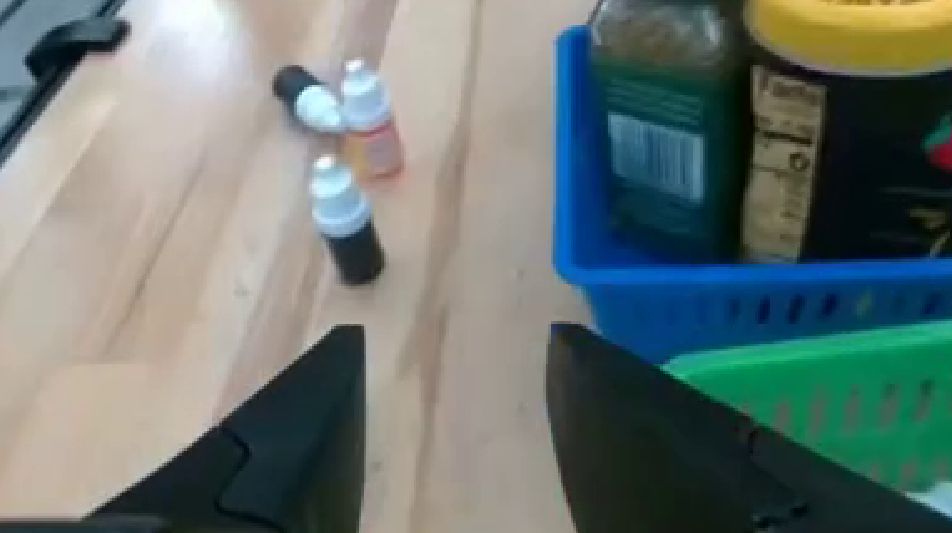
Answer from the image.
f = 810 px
Figure out whether the white cap at (340, 210) lies left or right of the hand.
left
